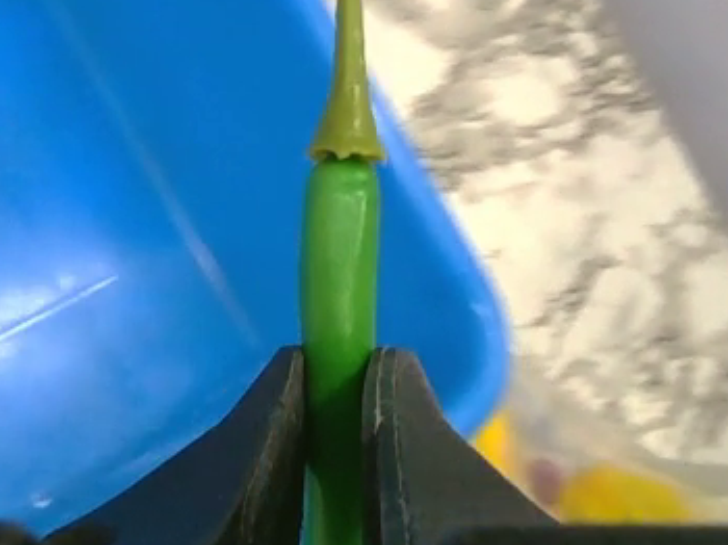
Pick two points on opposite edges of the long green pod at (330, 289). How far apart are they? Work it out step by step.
Real span ≈ 1.2 cm
Endpoints: (299, 289), (374, 291)
Apparent span = √((374 - 299)² + (291 - 289)²) = 75 px
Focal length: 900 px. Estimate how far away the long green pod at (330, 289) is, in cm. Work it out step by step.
Depth = focal length · real span / apparent span = 900 · 1.2 / 75 = 14.4 cm
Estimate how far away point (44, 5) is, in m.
0.416
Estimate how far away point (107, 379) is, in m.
0.384
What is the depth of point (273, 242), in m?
0.401
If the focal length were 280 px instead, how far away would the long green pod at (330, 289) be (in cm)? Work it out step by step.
Depth = focal length · real span / apparent span = 280 · 1.2 / 75 = 4.5 cm
